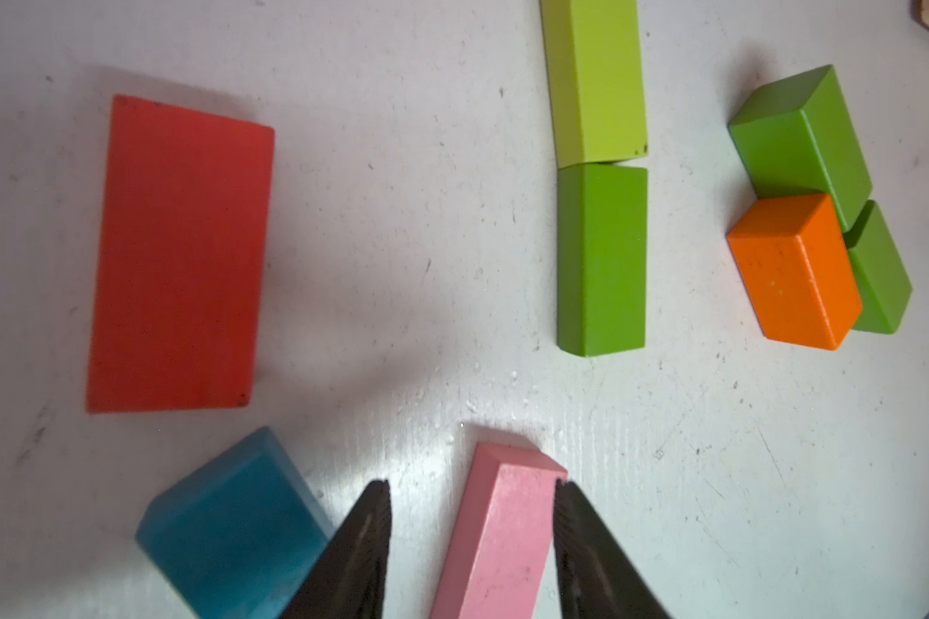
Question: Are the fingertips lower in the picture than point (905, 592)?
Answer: no

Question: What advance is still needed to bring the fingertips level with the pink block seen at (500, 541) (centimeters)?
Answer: approx. 1.5 cm

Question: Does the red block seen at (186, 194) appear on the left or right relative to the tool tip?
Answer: left

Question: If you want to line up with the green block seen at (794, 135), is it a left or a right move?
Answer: right

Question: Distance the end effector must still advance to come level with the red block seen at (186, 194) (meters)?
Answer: approx. 0.024 m

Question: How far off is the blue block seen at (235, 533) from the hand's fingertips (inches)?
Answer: approx. 2.2 in

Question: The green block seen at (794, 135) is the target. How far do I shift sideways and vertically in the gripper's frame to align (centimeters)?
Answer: right 13.2 cm, then up 6.0 cm

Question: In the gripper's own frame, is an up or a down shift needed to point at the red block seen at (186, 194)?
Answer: up

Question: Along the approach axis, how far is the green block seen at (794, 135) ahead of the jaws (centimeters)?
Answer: approx. 10.9 cm

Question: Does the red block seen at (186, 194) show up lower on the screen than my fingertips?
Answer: no

